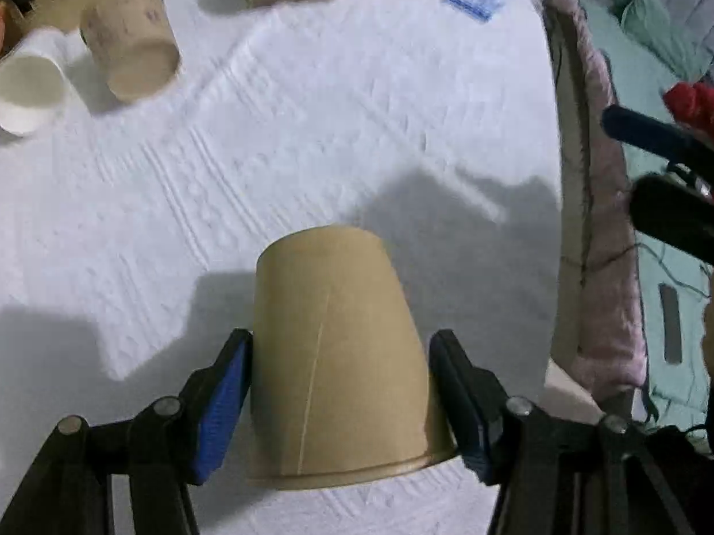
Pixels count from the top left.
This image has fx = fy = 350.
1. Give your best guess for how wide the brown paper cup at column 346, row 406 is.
50 millimetres
